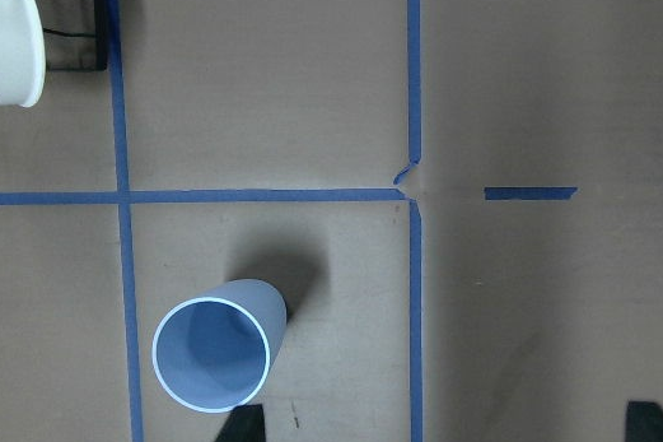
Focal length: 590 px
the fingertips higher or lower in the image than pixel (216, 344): lower
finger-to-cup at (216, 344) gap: 34.9 centimeters
